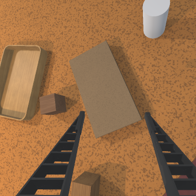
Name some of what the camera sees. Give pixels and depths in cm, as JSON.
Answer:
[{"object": "tray", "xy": [18, 82], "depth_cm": 40.5}, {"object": "block", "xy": [52, 104], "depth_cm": 30.7}, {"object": "box", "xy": [103, 90], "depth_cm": 28.7}, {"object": "cylinder", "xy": [155, 17], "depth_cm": 22.9}]

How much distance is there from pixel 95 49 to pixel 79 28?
102 millimetres

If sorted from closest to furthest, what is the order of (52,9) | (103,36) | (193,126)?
(193,126) → (103,36) → (52,9)

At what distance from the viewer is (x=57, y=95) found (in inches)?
12.56

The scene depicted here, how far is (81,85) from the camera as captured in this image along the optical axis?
30.7 centimetres

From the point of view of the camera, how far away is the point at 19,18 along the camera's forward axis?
0.45 metres

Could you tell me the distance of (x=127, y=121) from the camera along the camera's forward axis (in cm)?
25.9

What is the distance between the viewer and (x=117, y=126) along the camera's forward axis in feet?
0.87

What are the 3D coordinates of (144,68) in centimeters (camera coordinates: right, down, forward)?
(10.4, -6.6, 28.6)

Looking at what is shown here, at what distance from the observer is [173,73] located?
0.26m

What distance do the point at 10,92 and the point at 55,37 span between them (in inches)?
8.08

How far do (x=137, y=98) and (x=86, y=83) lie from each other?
0.390 feet

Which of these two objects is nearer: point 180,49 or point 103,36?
point 180,49

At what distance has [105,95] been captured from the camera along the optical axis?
0.933ft

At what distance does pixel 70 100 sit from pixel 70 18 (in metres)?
0.23

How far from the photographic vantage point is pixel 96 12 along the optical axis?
1.159 feet

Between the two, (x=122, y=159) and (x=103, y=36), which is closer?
(x=122, y=159)

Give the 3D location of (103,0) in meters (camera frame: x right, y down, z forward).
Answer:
(0.015, -0.259, 0.351)
